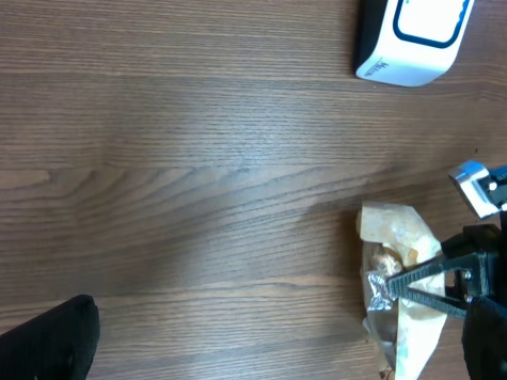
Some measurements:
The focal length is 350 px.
I can touch the white scanner at pixel (410, 28) with my fingertips by moving 0.126 m right, 0.069 m up and 0.289 m forward.
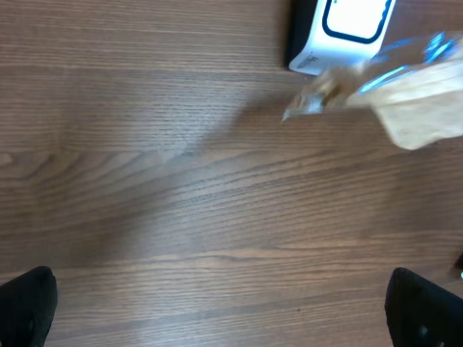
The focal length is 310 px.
I can touch the white rounded plastic barcode scanner at pixel (338, 29) with my fingertips by moving 0.127 m right, 0.065 m up and 0.289 m forward.
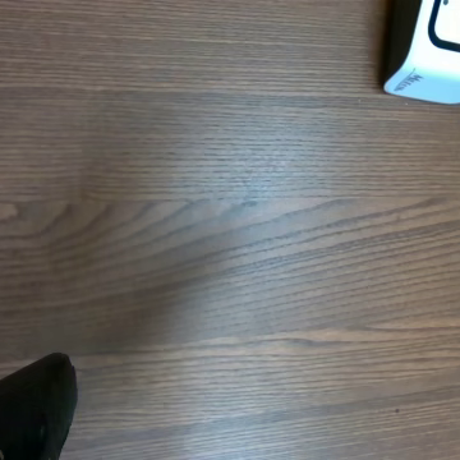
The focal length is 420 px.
I can touch the white scanner at pixel (452, 33) with my fingertips by moving 0.130 m right, 0.069 m up and 0.290 m forward.
